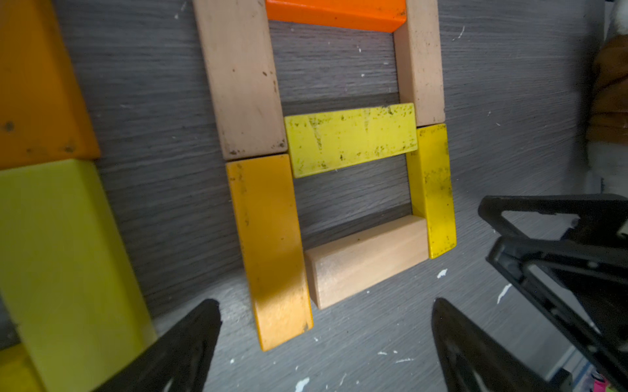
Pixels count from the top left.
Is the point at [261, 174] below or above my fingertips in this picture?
above
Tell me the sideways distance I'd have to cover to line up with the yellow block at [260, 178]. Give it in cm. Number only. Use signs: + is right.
-2.8
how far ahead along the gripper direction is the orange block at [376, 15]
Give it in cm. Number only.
9.4
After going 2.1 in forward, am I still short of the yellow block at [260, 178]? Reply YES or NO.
NO
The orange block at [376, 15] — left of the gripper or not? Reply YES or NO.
NO
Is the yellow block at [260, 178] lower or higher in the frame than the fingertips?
higher
